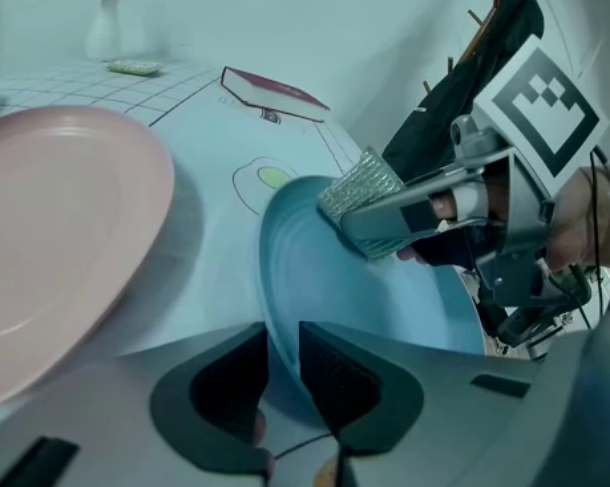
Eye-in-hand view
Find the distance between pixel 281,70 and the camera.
0.596 meters

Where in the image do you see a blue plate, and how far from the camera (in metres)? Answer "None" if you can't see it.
398,296, 0.188 meters

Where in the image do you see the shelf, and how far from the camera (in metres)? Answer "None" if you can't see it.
None

